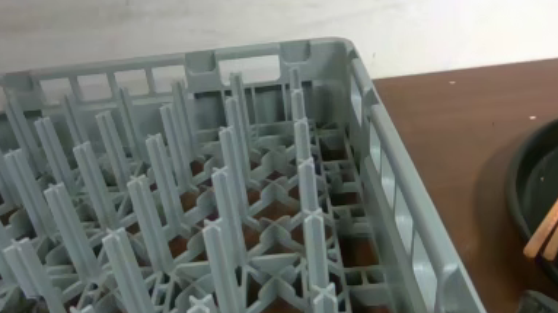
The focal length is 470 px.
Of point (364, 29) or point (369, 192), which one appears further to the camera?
point (364, 29)

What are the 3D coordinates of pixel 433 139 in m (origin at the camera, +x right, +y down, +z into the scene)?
(0.157, -0.018, 0.477)

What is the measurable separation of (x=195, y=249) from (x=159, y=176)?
2.36 inches

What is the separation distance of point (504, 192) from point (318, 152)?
166 mm

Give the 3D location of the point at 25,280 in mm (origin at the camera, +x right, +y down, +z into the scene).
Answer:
(-139, 68, 261)

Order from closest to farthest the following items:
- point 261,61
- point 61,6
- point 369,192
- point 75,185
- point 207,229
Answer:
1. point 207,229
2. point 369,192
3. point 75,185
4. point 261,61
5. point 61,6

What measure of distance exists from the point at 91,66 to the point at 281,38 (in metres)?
0.230

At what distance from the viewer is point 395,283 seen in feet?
0.901

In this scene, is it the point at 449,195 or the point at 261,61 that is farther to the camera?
the point at 261,61

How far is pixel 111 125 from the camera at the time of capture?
1.290 feet

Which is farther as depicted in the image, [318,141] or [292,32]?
[292,32]

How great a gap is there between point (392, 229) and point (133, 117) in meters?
0.278

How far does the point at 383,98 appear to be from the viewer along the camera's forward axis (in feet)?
1.866

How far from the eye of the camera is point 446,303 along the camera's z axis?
0.639ft

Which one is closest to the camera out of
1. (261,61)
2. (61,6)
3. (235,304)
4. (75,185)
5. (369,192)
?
(235,304)

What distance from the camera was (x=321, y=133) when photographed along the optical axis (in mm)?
477

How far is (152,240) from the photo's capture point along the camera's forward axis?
1.033 feet

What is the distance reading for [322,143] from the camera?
47.2cm

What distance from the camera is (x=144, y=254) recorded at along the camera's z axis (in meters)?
0.350

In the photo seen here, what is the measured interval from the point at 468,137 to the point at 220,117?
0.255 metres

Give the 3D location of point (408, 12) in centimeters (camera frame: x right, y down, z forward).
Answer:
(16.0, -17.8, 57.9)

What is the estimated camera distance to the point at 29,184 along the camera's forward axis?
1.167 ft

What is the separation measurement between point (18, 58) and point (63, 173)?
0.836 ft
